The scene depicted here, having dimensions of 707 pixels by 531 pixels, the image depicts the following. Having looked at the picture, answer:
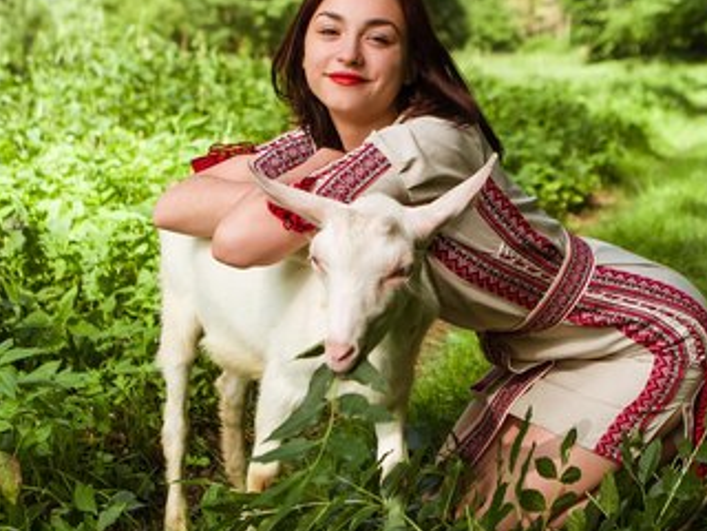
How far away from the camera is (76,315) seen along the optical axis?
3.30 m

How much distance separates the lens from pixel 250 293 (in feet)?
8.30

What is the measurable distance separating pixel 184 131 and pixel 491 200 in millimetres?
3477

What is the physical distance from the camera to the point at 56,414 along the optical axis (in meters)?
2.64

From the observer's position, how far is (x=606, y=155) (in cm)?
803

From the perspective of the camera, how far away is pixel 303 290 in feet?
7.83

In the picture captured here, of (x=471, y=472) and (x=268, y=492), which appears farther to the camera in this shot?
(x=471, y=472)

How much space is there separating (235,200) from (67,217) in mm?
1516

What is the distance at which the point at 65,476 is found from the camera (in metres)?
2.69

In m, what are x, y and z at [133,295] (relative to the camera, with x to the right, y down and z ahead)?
(-0.84, 0.11, 3.66)

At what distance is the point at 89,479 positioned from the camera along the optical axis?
2.91 metres

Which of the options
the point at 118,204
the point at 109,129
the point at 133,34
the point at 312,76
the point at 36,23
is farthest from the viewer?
the point at 36,23

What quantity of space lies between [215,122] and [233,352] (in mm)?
3353

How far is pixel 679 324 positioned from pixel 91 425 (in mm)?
1726

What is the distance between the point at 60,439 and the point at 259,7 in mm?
37331

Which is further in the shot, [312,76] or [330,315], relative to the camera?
[312,76]

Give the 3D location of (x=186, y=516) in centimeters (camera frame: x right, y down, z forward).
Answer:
(-49, 74, 283)

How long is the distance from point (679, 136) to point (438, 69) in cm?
1059

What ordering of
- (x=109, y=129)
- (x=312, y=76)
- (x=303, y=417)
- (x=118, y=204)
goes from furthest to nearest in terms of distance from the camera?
(x=109, y=129) → (x=118, y=204) → (x=312, y=76) → (x=303, y=417)

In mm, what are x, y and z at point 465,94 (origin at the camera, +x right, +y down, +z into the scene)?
(301, -462, 2492)

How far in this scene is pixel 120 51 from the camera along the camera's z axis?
6941 millimetres

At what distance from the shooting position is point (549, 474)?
213 centimetres

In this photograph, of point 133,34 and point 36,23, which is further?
point 36,23
